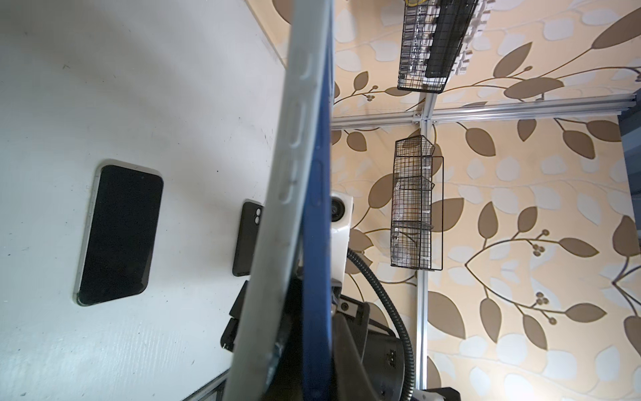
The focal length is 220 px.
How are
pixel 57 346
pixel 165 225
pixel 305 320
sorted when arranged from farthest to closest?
1. pixel 165 225
2. pixel 57 346
3. pixel 305 320

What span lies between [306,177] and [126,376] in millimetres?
395

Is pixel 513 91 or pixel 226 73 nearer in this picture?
pixel 226 73

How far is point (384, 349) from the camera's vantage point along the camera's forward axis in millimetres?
216

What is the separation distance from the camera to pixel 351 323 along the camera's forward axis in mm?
170

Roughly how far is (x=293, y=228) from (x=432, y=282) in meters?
0.79

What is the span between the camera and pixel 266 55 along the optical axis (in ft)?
1.80

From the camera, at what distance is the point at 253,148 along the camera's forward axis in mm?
515

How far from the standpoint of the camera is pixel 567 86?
632 millimetres

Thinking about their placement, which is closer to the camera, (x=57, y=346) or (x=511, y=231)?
(x=57, y=346)

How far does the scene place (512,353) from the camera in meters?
0.62

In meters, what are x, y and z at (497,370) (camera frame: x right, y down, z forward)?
(0.498, 0.444, 0.623)

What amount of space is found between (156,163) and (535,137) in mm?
1007

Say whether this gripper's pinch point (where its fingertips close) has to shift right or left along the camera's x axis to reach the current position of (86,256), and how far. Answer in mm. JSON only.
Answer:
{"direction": "left", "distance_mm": 248}

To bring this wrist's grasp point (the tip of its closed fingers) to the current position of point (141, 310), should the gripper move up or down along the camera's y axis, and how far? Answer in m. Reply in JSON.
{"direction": "down", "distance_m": 0.087}

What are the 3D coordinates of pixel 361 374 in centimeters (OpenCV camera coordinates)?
(1.2, 4.6, 6.3)

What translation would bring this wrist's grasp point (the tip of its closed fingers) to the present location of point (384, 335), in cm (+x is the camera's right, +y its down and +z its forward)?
(6.8, 7.9, 13.7)

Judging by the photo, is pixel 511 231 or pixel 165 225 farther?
pixel 511 231

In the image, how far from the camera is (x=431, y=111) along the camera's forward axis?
2.493 feet

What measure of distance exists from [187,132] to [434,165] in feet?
2.44

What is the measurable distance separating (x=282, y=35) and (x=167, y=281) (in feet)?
1.90

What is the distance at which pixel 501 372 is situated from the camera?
2.032ft

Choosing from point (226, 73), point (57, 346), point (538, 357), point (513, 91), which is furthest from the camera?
point (513, 91)

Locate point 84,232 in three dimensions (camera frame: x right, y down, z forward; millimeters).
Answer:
(-254, 32, 240)

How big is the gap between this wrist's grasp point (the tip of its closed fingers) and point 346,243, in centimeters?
10.8

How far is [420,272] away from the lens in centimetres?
70.9

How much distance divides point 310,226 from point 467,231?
810 millimetres
